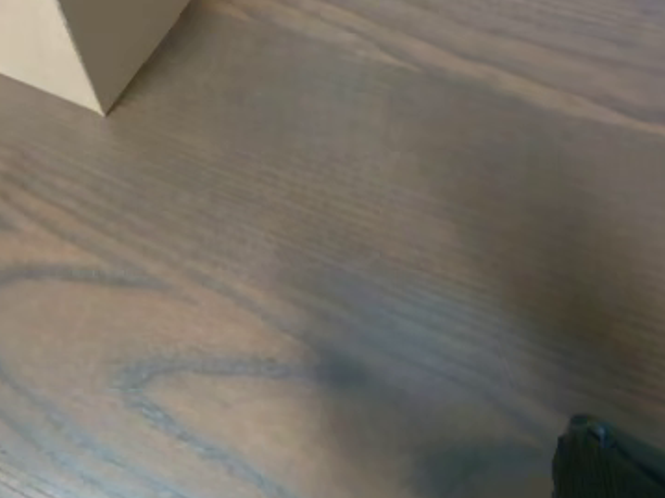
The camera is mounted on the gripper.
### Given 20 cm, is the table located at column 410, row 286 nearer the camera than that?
nope

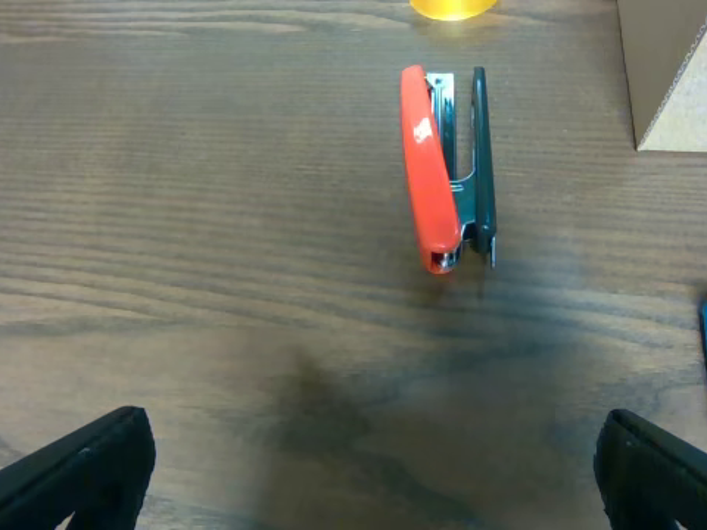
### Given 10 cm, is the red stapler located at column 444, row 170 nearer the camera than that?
nope

